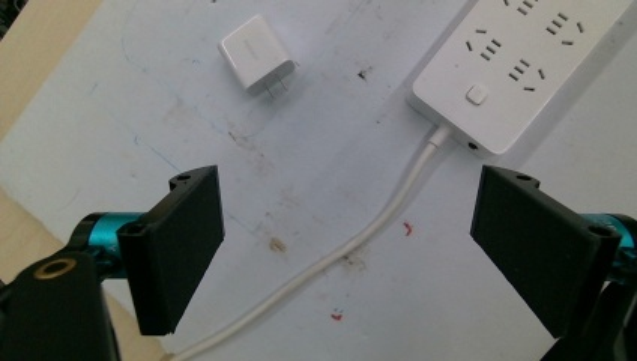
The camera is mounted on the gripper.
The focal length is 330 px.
To pick up the charger, how wide is it across (cm)? -> 4.4 centimetres
What is the distance between the camera and the charger (cm)? -> 26.4 centimetres
